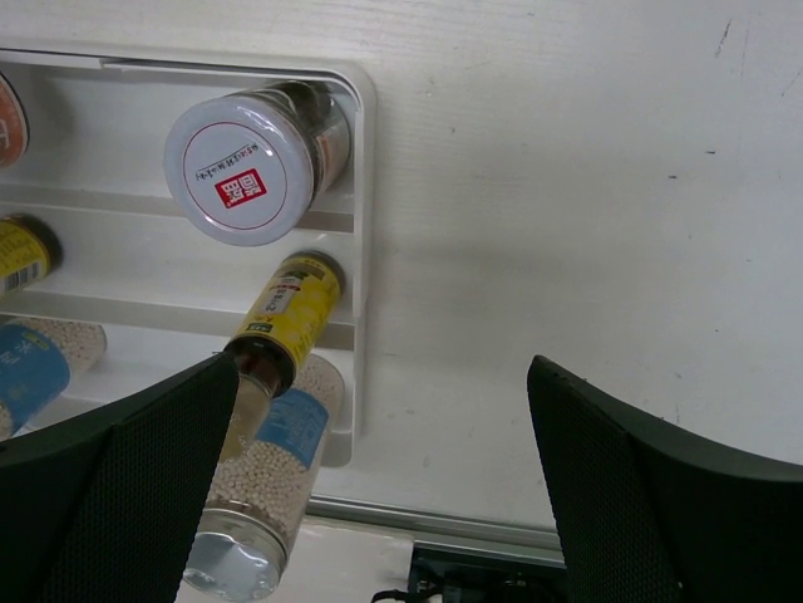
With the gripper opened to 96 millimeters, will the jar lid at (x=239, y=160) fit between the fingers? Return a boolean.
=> true
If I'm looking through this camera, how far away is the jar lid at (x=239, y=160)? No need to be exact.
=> about 197 millimeters
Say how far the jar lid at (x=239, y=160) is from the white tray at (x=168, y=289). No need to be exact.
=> about 182 millimeters
